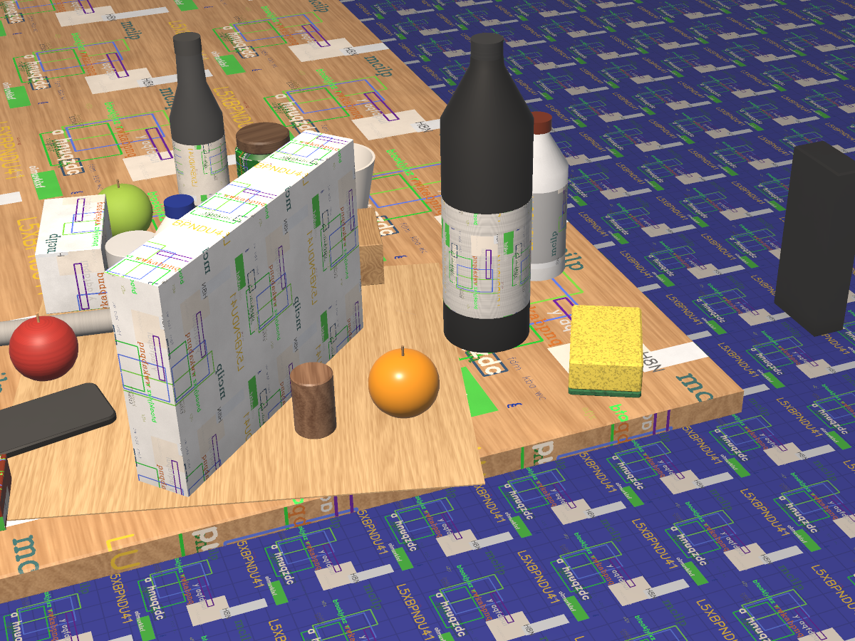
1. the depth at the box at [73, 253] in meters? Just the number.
1.41
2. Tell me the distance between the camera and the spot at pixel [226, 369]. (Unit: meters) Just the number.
1.19
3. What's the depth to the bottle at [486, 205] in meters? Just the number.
1.28
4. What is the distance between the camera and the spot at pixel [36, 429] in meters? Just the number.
1.25
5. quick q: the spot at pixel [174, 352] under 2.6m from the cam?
yep
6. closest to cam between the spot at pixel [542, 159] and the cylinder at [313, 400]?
cylinder at [313, 400]
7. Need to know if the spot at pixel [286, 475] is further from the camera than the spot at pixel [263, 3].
nope
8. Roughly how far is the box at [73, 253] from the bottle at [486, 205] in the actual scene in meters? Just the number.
0.44
